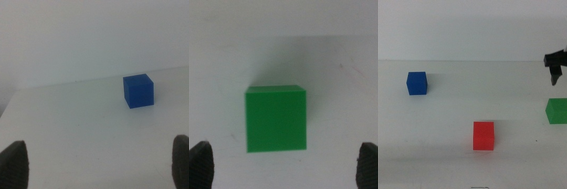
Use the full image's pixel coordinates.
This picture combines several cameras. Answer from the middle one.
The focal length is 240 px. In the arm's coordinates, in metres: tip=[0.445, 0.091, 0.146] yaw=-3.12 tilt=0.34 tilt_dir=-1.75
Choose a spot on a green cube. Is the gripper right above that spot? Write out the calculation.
Green cube: pixel (276, 118)
Where the gripper would land: (272, 132)
Error right in the picture: about 0.002 m
Error up in the picture: about 0.012 m
Picture right, in the arm's axes = (cos(yaw), sin(yaw)) = (cos(-3.12), sin(-3.12)) = (-1.000, -0.022)
Picture up, in the arm's axes = (-sin(yaw), cos(yaw)) = (0.022, -1.000)
Move = error right * picture right + error up * picture up = 0.002 * (-1.000, -0.022) + 0.012 * (0.022, -1.000) = (-0.002, -0.012) m
Target = tip + move = (0.445, 0.091) + (-0.002, -0.012) = (0.443, 0.079) m
Distance to move = sqrt((-0.002)^2 + (-0.012)^2) = 0.012 m
Lined up (within 0.02 m)? 0.012 < 0.02, so yes
